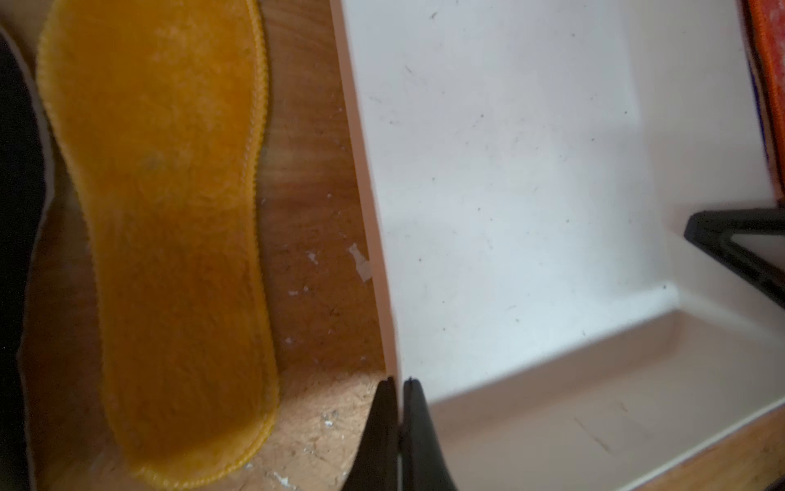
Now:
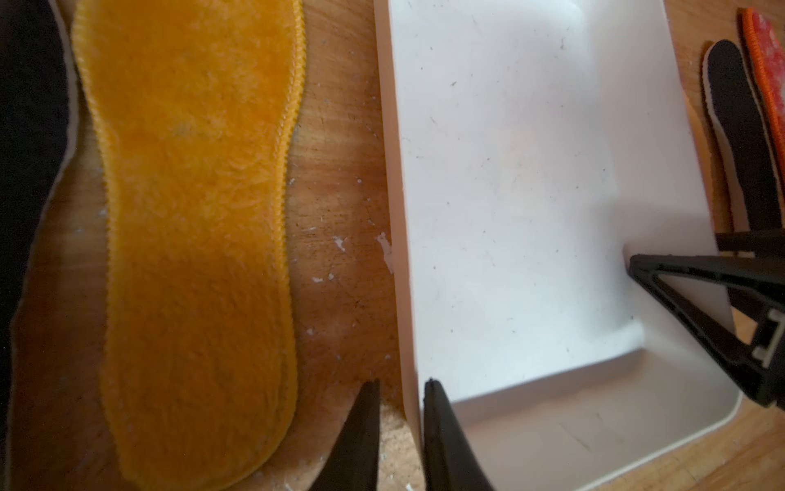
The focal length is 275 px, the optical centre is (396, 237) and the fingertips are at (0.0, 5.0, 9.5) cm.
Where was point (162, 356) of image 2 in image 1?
[154, 373]
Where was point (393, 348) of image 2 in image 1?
[367, 350]
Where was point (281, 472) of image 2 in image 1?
[268, 462]
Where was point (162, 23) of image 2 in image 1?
[124, 61]
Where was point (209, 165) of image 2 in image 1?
[180, 196]
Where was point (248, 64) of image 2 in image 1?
[210, 91]
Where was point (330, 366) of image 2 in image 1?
[309, 370]
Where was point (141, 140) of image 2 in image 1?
[113, 179]
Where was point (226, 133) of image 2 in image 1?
[194, 163]
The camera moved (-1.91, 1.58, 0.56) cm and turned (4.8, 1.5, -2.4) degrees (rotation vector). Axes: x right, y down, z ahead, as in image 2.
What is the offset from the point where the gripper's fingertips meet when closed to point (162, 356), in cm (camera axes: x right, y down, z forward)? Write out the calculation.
Same point in image 1: (154, 373)
Lens distortion: small
Without the rotation = (154, 373) rotated by (-4.8, -1.5, 2.4) degrees = (123, 395)
Shift in x = 123 - 162 = -39 px
Pixels from centre = 123 - 396 = -273 px
Depth = (focal length * move right - pixels from centre * move ahead) / shift = (275 * (-1.91) - (-273) * 0.56) / (-39) = (-525.25 - (-152.88)) / (-39) = -372.37 / (-39) = 9.5 cm
Right of the camera ~ -8.2 cm
Down from the camera ~ 3.9 cm
Offset = (right, down, depth) - fingertips = (-8.2, 3.9, 9.5) - (0.0, 5.0, 9.5) = (-8.2, -1.1, 0.0) cm
Would closing now pinch that exact spot? no
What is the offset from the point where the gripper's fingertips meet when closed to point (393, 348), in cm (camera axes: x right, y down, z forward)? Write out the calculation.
Same point in image 1: (367, 350)
Lens distortion: small
Without the rotation = (367, 350) rotated by (-4.8, -1.5, 2.4) degrees = (353, 377)
Shift in x = 353 - 393 = -40 px
Pixels from centre = 353 - 396 = -43 px
Depth = (focal length * move right - pixels from centre * move ahead) / shift = (275 * (-1.91) - (-43) * 0.56) / (-40) = (-525.25 - (-24.08)) / (-40) = -501.17 / (-40) = 12.5 cm
Right of the camera ~ -0.2 cm
Down from the camera ~ 4.7 cm
Offset = (right, down, depth) - fingertips = (-0.2, 4.7, 12.5) - (0.0, 5.0, 9.5) = (-0.2, -0.3, 3.0) cm
Would closing now pinch that exact spot? no
